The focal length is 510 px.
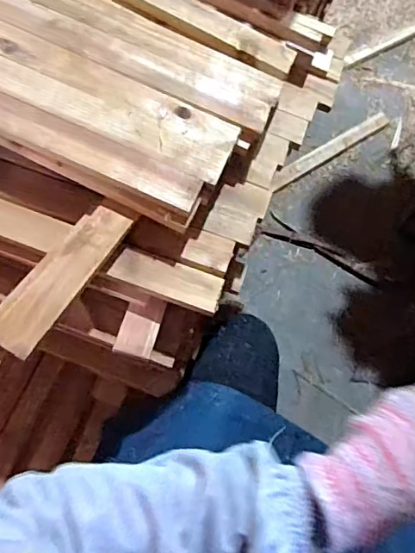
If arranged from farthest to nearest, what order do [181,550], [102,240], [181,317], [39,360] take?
[39,360], [181,317], [102,240], [181,550]

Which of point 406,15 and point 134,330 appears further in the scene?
point 406,15

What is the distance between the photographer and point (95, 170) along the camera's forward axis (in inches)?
20.85

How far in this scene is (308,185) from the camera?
133.7 centimetres

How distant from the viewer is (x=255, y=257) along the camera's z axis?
4.196 feet

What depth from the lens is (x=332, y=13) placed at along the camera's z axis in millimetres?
1506

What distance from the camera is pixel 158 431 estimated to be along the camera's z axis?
0.631 m

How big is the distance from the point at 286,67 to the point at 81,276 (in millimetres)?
353

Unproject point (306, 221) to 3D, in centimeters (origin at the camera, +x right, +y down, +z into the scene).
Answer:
(25.8, -14.5, 131.2)

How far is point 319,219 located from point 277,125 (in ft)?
2.193

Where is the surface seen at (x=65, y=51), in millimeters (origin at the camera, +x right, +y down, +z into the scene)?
(-162, -258, 558)

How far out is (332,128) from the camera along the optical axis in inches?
55.60

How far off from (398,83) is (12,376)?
1.278 m

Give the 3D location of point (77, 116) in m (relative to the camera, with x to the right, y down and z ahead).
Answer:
(-0.139, -0.172, 0.531)

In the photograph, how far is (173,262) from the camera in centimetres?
57.5

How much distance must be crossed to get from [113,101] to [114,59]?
57mm

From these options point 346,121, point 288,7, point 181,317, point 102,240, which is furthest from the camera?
point 346,121

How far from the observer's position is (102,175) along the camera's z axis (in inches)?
20.93

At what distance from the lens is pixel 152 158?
1.753 ft

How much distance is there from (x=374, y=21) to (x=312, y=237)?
740 mm

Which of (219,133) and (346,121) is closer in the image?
(219,133)

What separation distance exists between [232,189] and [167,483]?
36.3cm
